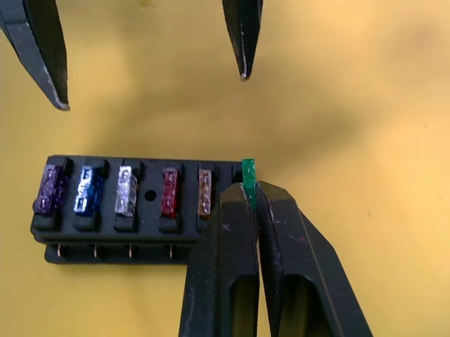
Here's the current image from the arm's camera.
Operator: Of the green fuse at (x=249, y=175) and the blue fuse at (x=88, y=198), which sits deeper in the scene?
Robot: The blue fuse
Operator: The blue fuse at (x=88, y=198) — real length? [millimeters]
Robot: 21 mm
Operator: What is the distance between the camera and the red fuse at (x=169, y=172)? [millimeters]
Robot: 127 mm
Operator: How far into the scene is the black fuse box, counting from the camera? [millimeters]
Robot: 119 mm
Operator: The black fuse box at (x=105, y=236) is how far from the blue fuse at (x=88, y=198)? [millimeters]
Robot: 18 mm
